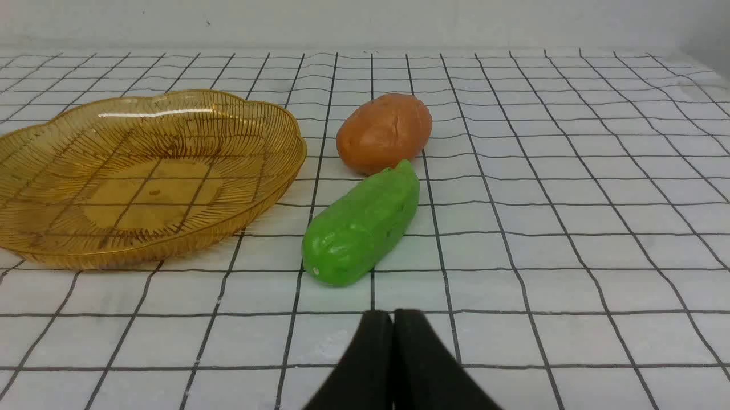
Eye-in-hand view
Q: Could you tell me how far apart point (30, 167) and point (110, 51) really are, in inches? Just the number.
A: 14.5
Q: Could you tell me how far apart point (149, 247) and point (611, 359) really are, in inches? Just the number.
A: 11.0
Q: Could you tell me how far apart point (568, 186) and point (461, 382) really are, in inches? Just the number.
A: 15.5
Q: What's the distance from my viewpoint to point (461, 382), in inches? Just the number.
A: 3.3
Q: Please tell me the depth of point (611, 359) as seen from the camera. Measure in inches. Just the number.
A: 11.5
Q: depth of point (349, 286)
Measure in inches. Just the number.
A: 13.3
Q: Check which of point (568, 186) and point (149, 247) is farther from the camera.
A: point (568, 186)
Q: Point (110, 51) — depth, in inches? Just the number.
A: 29.0
